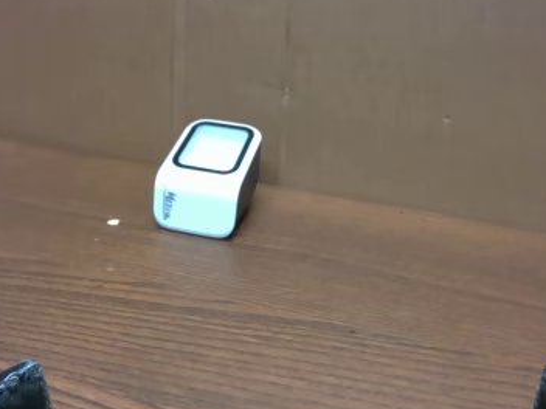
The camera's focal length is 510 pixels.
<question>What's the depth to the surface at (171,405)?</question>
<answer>~32.3 cm</answer>
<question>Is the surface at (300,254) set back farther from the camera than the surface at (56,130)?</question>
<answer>nope</answer>
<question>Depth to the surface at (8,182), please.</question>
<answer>~61.9 cm</answer>
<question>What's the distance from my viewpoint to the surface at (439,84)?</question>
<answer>~56.7 cm</answer>
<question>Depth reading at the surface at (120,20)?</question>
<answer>~64.2 cm</answer>
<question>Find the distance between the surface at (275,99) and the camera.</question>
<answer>~62.7 cm</answer>
